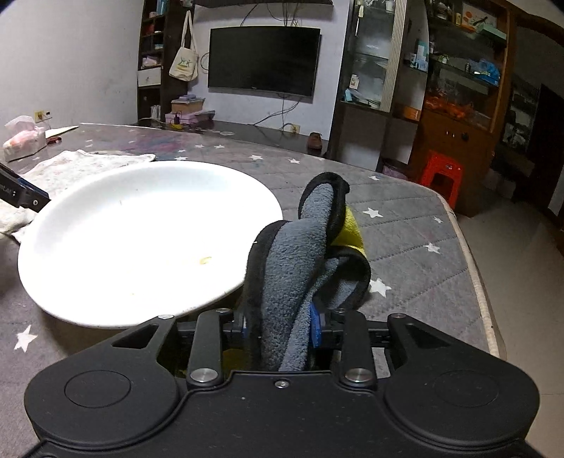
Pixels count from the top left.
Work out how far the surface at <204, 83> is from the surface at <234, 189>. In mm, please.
About 2503 mm, straight-line.
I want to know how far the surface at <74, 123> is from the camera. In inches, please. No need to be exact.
About 62 in from the camera.
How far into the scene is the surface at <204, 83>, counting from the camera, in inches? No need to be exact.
I'd estimate 86 in.
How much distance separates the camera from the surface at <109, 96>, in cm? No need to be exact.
Roughly 180 cm.
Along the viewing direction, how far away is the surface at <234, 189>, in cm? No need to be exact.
That's 25 cm.
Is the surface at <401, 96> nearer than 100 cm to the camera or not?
Nope
